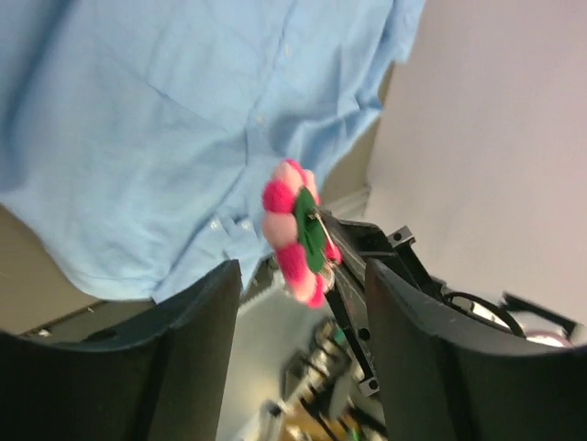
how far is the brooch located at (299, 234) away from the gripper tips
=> 1.6 centimeters
